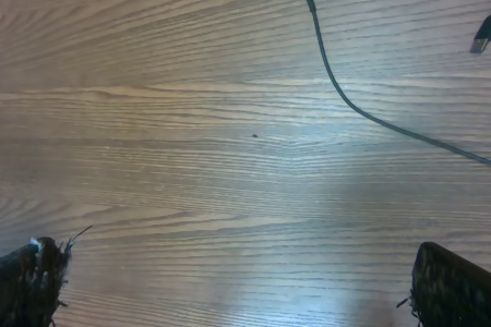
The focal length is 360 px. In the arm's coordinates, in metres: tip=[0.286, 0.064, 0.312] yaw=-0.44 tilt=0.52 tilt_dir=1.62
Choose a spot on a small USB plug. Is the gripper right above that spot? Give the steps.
Small USB plug: pixel (484, 34)
Where the gripper would land: (317, 165)
Gap right in the image ~ 0.172 m
Gap up in the image ~ 0.140 m
Image right, in the arm's axes = (cos(yaw), sin(yaw)) = (cos(-0.44), sin(-0.44)) = (0.905, -0.426)
Image up, in the arm's axes = (-sin(yaw), cos(yaw)) = (0.426, 0.905)
Move = gap right * image right + gap up * image up = 0.172 * (0.905, -0.426) + 0.140 * (0.426, 0.905) = (0.215, 0.053) m
Target = tip + move = (0.286, 0.064) + (0.215, 0.053) = (0.501, 0.117) m
Distance to move = sqrt(0.215**2 + 0.053**2) = 0.221 m
Lined up (within 0.02 m)? 0.221 >= 0.02, so no
